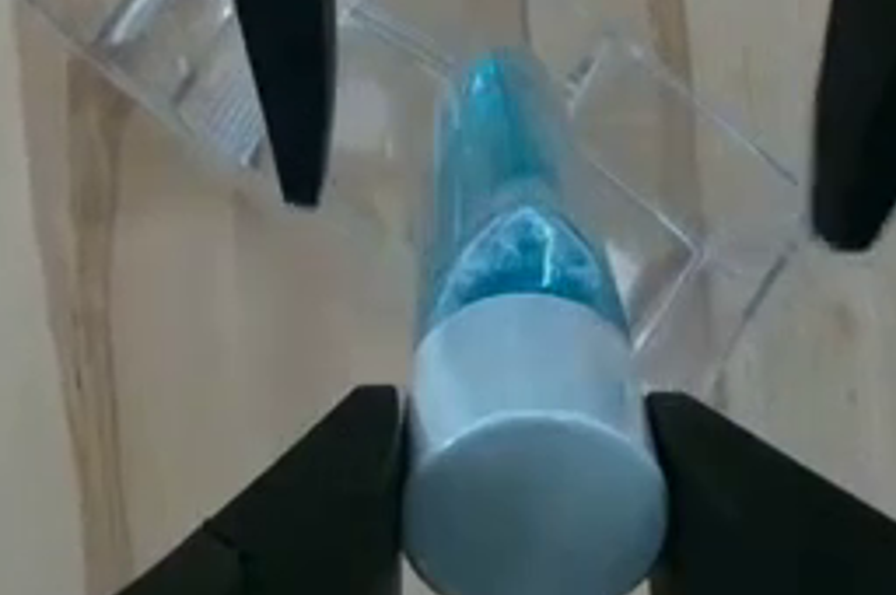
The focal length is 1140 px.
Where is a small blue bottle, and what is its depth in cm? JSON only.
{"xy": [533, 484], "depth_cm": 9.1}
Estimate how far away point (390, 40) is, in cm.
32.0
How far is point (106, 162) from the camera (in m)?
0.313
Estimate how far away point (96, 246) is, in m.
0.309
